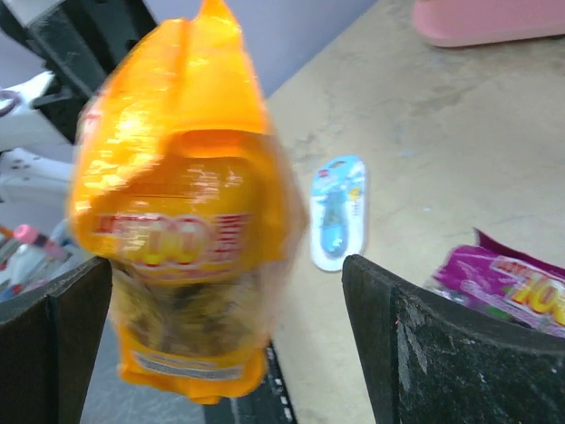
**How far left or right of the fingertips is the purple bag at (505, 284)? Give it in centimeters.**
That's 20.3 cm to the right.

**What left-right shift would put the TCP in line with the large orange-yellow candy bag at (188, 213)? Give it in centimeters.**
Just about 1.2 cm to the left.

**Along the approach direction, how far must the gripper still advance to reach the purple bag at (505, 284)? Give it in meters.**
About 0.061 m along the axis.

